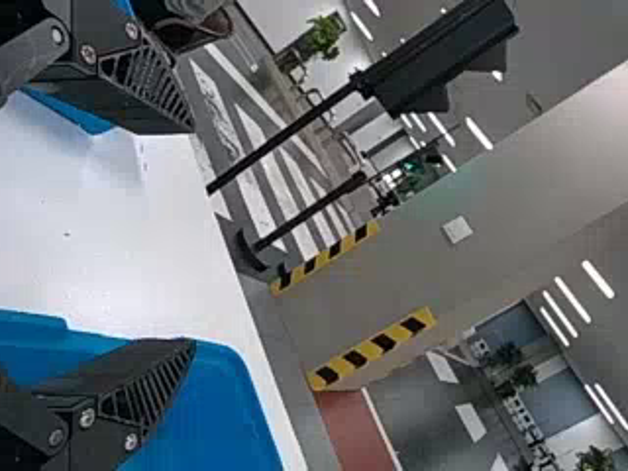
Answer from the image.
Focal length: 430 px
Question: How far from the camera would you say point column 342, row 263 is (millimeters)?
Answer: 2577 mm

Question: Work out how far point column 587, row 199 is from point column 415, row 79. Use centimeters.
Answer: 106.3 cm

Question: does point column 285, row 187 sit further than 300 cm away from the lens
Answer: yes

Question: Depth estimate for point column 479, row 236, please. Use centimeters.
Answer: 224.4 cm

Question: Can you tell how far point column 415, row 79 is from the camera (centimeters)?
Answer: 197.8 cm

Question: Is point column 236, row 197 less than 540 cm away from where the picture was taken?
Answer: yes

